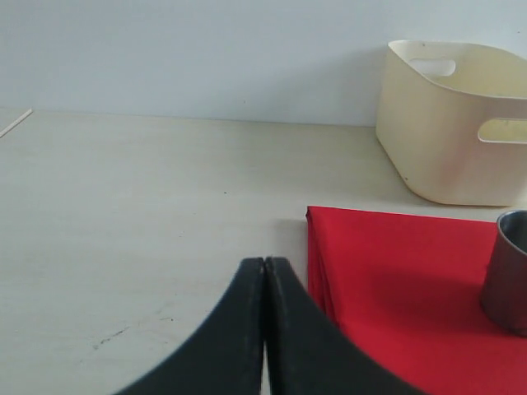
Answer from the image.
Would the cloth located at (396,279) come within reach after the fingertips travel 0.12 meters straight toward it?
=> no
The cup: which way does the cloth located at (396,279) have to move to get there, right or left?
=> right
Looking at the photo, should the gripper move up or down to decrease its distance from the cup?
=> down
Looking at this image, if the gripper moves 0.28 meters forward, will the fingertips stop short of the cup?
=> no
